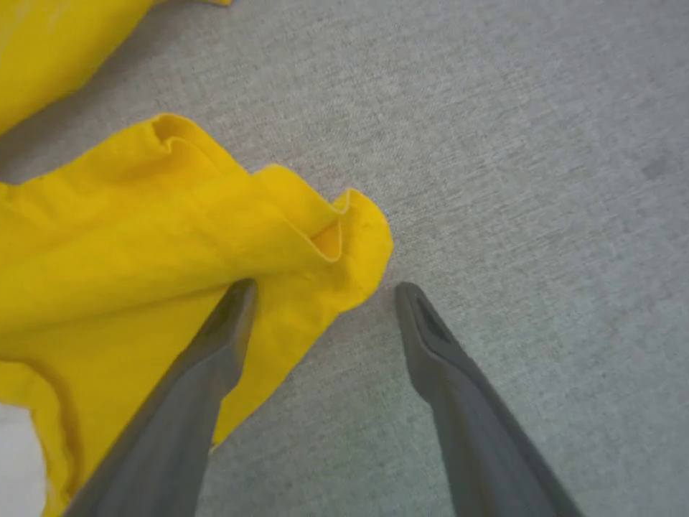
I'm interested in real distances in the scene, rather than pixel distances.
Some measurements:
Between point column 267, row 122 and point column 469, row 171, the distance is 6.6 cm.
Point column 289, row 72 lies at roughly 11.4 cm from the camera.
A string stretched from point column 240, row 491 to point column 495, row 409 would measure 7.8 cm.
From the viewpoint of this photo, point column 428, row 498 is 10.6 cm away.
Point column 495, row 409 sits 6.8 cm from the camera.
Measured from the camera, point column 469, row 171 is 11.5 cm away.
